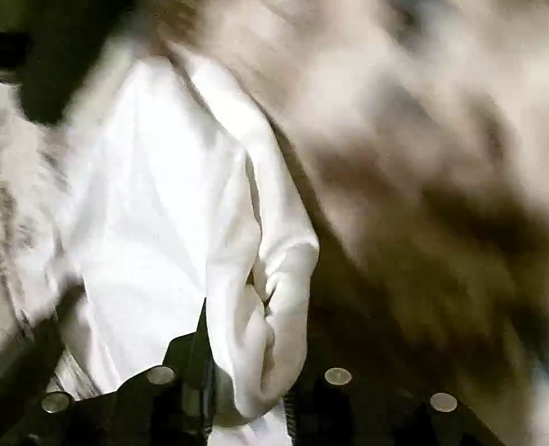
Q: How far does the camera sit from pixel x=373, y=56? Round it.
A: 11 cm
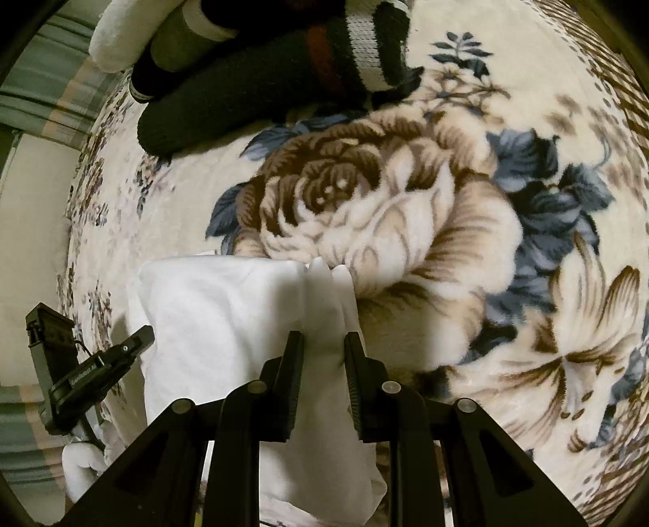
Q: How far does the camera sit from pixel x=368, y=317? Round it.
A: 14 cm
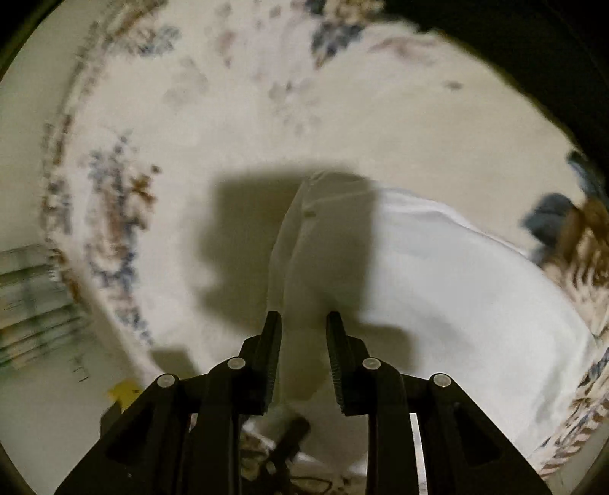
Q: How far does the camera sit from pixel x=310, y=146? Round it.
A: 12 cm
